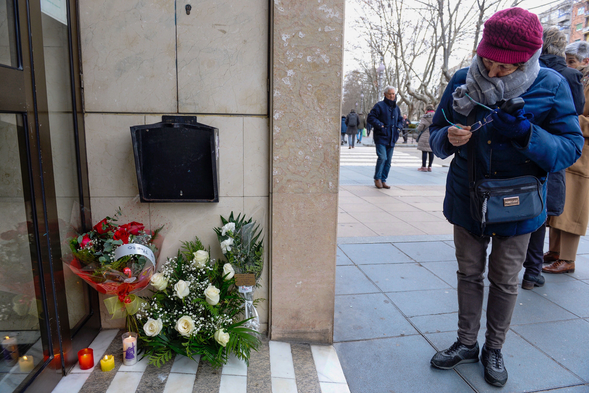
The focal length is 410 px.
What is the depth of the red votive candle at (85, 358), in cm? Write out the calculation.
Opposite edges: (86, 348), (86, 369)
Real span ≈ 12.9 cm
Apparent span = 369 - 348 = 21 px
Distance from the camera = focal length * real span / apparent span = 410 * 12.9 / 21 = 251.9 cm
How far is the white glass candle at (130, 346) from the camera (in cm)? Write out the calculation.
Opposite edges: (129, 331), (129, 365)
Real span ≈ 20.3 cm
Apparent span = 365 - 331 = 34 px
Distance from the camera = focal length * real span / apparent span = 410 * 20.3 / 34 = 244.8 cm
